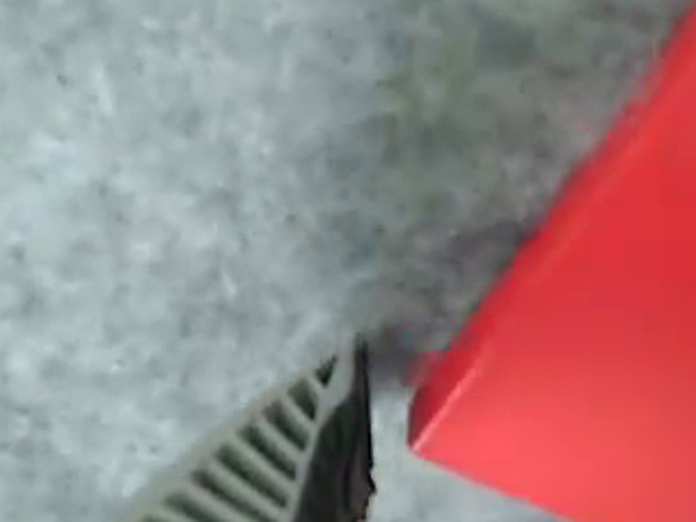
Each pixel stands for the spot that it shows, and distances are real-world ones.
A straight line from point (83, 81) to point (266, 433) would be 39 mm long.
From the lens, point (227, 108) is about 104 mm away.
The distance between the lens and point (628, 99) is 100 mm.
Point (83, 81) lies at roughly 104 mm from the camera.
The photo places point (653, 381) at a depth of 107 mm.
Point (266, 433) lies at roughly 105 mm from the camera.
